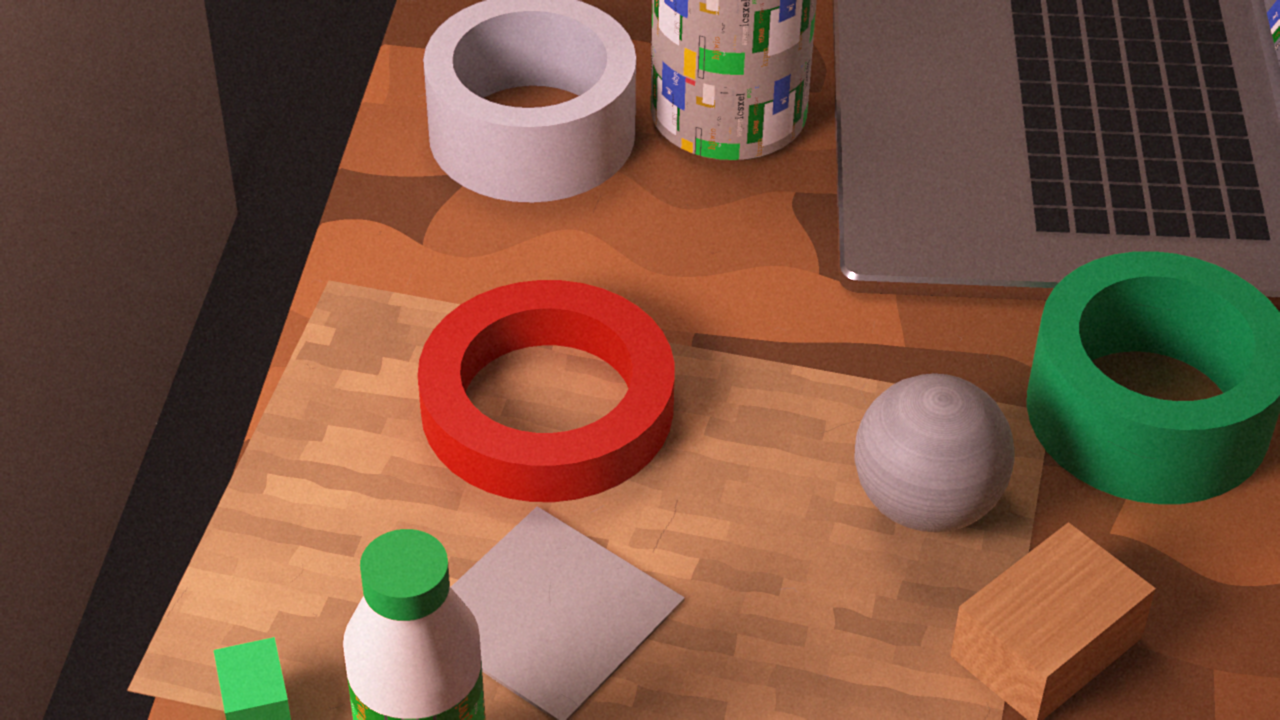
Question: Say how far the ball at pixel <934, 453> is from the roll of tape at pixel <530, 137>. Answer in inches.
Answer: 10.8

Question: The ball — how wide is it in reality? Answer in inches.
Answer: 2.6

Question: Now find how far the tile at pixel <559, 612> is from the bottle at pixel <412, 636>. Answer in inches.
Answer: 6.4

